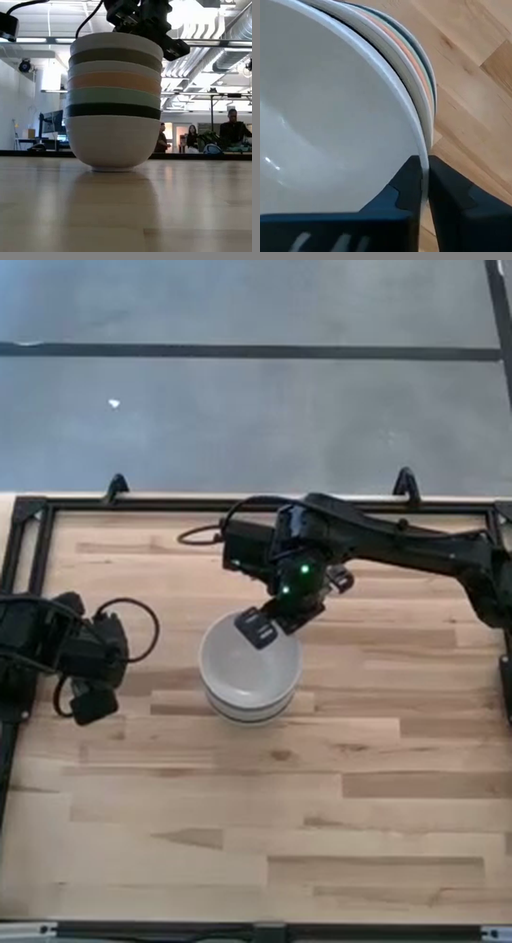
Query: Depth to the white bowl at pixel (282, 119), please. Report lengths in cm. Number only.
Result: 15.6
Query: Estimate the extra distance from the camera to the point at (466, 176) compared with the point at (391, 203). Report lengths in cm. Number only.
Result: 23.8
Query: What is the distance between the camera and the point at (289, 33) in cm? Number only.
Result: 11.6
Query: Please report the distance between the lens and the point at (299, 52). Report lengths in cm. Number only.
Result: 12.4
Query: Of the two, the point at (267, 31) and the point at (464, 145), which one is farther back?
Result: point at (464, 145)
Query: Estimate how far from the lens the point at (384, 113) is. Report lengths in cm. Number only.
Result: 12.2
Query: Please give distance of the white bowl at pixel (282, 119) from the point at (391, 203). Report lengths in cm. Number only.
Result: 12.0
